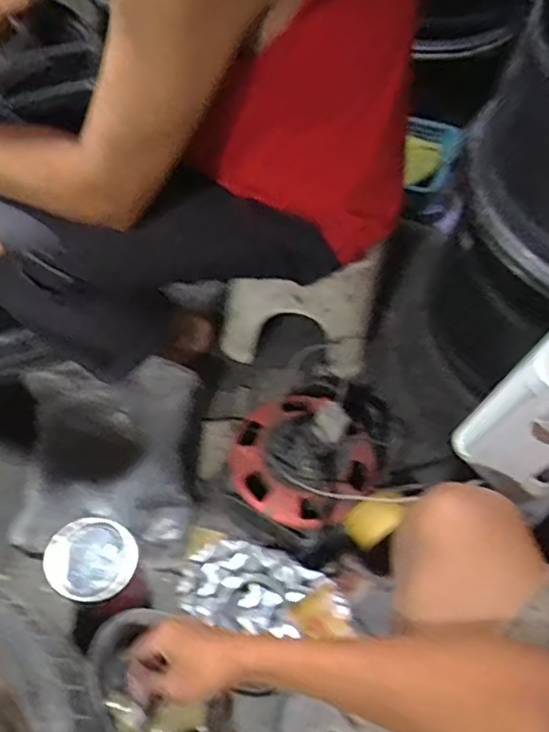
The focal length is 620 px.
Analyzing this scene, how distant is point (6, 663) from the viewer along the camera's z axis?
0.610 metres

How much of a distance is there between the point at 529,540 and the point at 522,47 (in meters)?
0.623

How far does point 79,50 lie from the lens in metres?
0.799

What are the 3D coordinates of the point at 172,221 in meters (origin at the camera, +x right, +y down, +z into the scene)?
(-0.122, -0.171, 0.741)

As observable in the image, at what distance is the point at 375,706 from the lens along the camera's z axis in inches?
17.72

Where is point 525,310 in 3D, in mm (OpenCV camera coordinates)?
(327, -71, 833)

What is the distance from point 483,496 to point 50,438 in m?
0.599

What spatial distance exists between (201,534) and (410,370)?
41.7cm

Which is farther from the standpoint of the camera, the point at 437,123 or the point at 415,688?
the point at 437,123

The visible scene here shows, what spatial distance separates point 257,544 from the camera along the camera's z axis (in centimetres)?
87.1

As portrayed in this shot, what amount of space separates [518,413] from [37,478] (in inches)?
25.00

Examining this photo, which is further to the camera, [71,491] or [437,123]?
[437,123]

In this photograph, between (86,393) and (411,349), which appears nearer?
(86,393)

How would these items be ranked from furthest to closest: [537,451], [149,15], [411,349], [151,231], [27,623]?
[411,349] → [151,231] → [27,623] → [537,451] → [149,15]

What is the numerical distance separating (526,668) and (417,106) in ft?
3.278

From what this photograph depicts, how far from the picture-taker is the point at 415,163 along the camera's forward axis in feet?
4.257

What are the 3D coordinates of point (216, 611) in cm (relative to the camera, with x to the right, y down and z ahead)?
(-7.5, 31.7, 77.5)

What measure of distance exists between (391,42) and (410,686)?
0.568m

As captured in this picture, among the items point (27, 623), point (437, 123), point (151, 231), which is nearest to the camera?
point (27, 623)

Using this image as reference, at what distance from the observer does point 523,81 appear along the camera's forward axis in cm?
76.3

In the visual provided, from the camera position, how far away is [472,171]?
2.696 ft

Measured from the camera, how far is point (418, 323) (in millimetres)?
978

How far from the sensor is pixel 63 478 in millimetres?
838
